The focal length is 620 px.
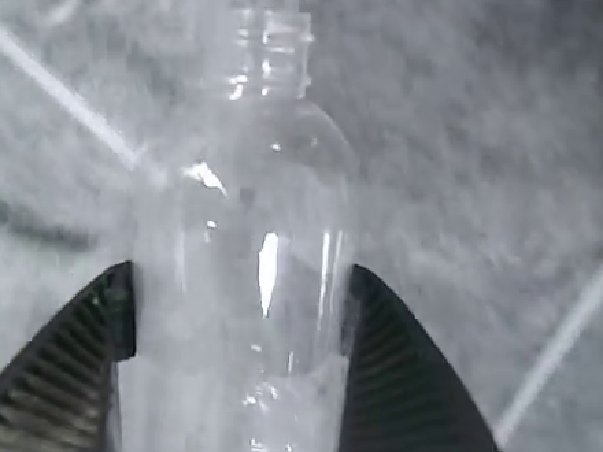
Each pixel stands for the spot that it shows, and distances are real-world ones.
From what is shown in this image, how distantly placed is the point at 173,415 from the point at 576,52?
0.127m

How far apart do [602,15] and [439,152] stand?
0.151 ft

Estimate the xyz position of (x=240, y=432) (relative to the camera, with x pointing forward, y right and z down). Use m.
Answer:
(0.153, -0.015, 0.050)

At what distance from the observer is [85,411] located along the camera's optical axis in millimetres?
88

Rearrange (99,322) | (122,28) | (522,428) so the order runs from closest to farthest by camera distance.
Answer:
(99,322) → (122,28) → (522,428)

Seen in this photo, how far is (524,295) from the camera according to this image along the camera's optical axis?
0.535 feet

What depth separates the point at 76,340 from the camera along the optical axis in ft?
0.331

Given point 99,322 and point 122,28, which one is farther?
point 122,28

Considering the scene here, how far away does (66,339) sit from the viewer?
100 mm

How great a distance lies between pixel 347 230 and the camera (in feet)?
0.496

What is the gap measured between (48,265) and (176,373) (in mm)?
45

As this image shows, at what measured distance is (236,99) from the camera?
13.7cm

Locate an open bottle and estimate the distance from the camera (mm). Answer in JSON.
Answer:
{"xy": [245, 203], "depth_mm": 136}

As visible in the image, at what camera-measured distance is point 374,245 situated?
0.159 meters

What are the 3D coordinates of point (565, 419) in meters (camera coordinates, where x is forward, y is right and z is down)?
(0.181, 0.073, 0.054)

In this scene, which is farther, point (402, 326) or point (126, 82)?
point (126, 82)

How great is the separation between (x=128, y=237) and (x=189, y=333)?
3.1 cm

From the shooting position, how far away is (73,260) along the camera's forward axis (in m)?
0.157
